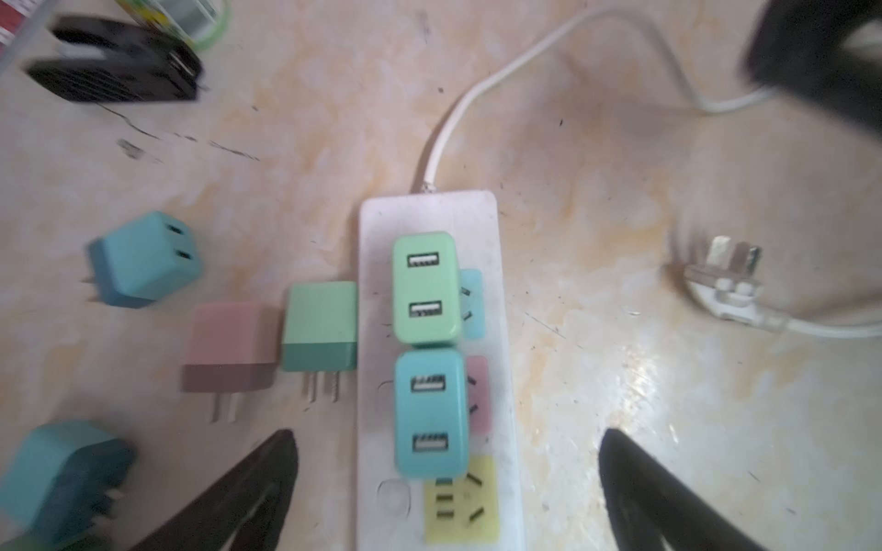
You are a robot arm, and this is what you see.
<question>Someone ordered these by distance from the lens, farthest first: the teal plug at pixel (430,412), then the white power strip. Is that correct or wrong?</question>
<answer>wrong</answer>
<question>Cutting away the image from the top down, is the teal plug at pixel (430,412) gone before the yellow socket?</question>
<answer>yes</answer>
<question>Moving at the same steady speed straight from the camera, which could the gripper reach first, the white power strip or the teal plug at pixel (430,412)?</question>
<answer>the teal plug</answer>
